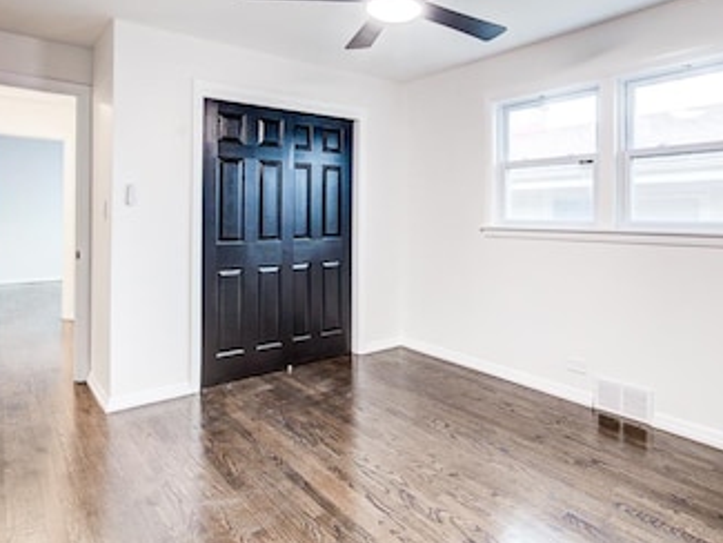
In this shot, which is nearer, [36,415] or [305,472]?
[305,472]

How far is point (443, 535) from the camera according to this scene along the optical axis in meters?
2.19

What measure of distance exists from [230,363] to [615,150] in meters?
3.04

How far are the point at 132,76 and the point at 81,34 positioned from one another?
0.62 m

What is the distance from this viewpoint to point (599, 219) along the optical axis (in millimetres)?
3301

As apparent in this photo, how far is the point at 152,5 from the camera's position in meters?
3.09

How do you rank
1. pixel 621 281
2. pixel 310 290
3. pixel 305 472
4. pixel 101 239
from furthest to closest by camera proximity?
pixel 310 290
pixel 101 239
pixel 621 281
pixel 305 472

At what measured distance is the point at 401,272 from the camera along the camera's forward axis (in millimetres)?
4953

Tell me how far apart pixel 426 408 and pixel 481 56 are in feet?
8.55

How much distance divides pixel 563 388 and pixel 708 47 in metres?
2.28

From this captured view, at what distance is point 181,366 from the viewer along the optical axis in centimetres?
385

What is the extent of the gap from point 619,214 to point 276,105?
2.59 meters

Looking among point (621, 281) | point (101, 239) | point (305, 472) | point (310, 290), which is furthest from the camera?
point (310, 290)

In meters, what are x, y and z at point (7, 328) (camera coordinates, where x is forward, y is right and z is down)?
(6.05, -3.66, 0.53)

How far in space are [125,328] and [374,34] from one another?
2.40 m

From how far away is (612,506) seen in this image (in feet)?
7.66

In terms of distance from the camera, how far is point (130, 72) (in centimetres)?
343

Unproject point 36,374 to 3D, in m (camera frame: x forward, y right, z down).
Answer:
(4.41, -2.44, 0.74)

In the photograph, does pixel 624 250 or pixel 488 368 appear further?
pixel 488 368

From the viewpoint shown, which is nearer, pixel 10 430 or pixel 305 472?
pixel 305 472

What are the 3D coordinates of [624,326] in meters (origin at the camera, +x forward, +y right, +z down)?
(3.20, 1.63, 0.32)

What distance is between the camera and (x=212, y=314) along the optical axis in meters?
3.96

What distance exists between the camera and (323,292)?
4557 millimetres
